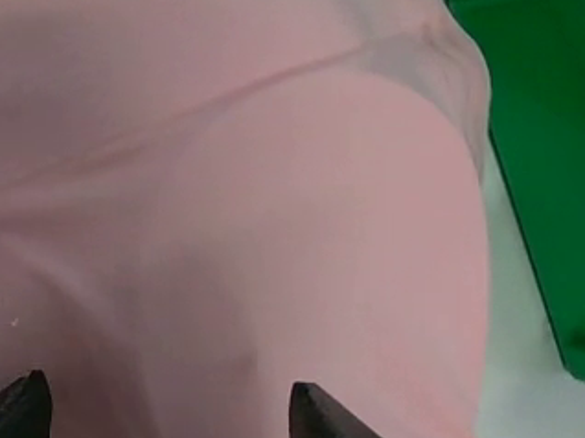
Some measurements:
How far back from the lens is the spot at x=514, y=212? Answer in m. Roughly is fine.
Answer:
0.29
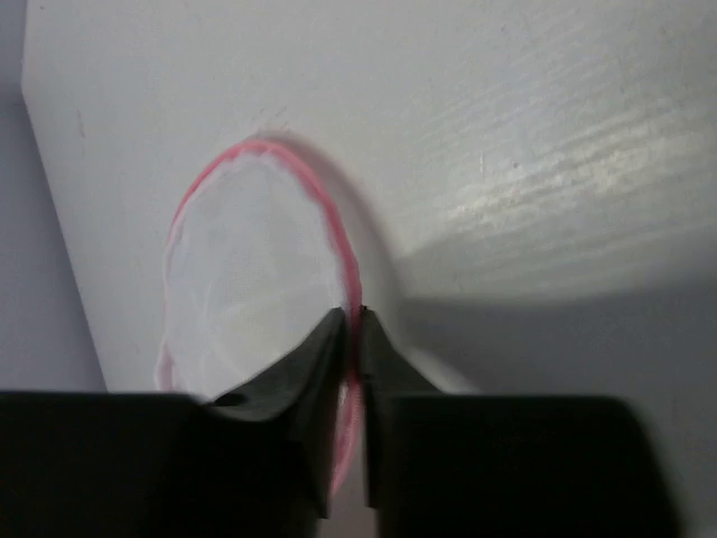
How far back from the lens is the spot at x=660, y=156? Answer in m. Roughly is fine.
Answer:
0.09
